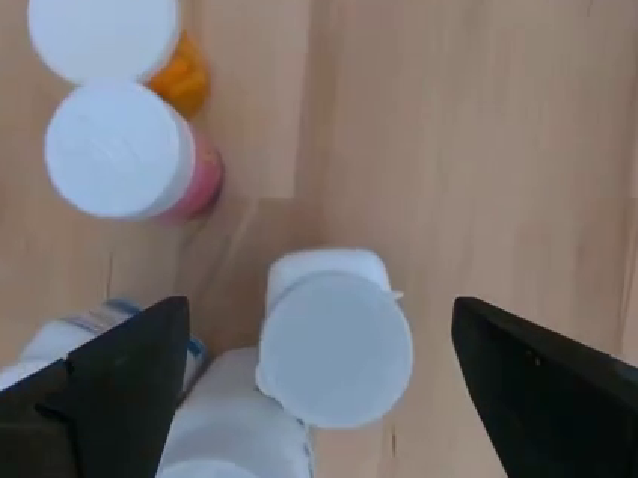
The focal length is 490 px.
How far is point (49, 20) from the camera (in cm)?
14.4
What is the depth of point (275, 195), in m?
0.209
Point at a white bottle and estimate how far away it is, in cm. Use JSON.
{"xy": [74, 330], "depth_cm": 15.2}
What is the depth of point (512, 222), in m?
0.205
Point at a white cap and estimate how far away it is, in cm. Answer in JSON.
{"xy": [104, 3], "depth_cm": 14.4}
